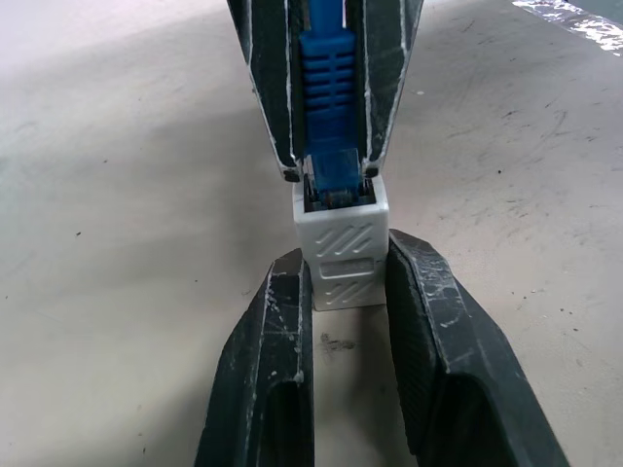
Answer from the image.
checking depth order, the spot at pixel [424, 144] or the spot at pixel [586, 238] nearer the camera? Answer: The spot at pixel [586, 238]
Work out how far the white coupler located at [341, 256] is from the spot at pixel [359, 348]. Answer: 1.0 in
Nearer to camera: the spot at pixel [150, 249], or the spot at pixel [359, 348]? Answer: The spot at pixel [359, 348]
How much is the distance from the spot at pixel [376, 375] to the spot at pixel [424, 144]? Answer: 3.2 in
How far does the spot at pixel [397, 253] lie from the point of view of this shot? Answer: 3.2 in
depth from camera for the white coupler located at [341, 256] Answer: 3.4 in
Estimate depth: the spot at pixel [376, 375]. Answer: 3.5 in
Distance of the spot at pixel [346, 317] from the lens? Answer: 3.9 in
